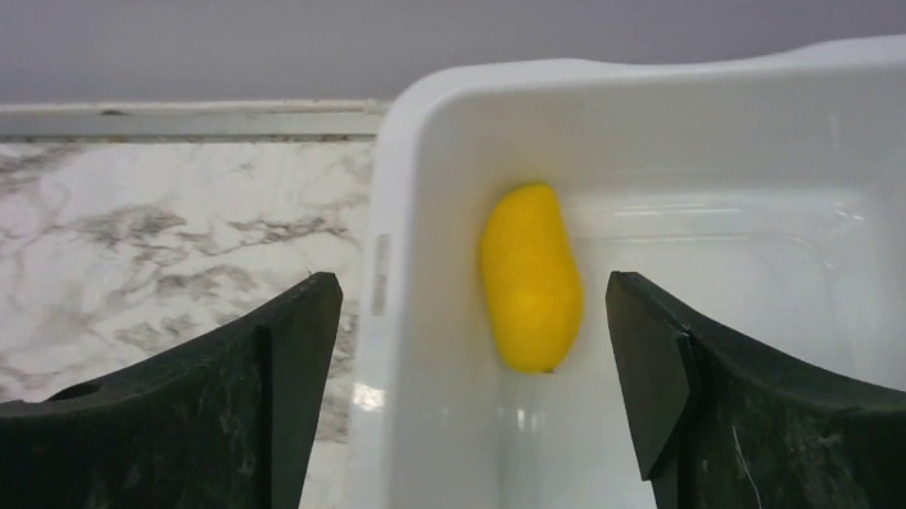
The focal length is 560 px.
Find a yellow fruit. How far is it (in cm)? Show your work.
Position in the image: (528, 262)
Edges: (513, 190), (548, 371)
Apparent span = √((548 - 513)² + (371 - 190)²) = 184 px
Physical span ≈ 11.8 cm
Distance from the camera = focal length · physical span / apparent span = 560 · 11.8 / 184 = 35.9 cm
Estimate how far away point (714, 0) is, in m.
0.33
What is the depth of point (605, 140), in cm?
32.3
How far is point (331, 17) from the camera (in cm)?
37.0
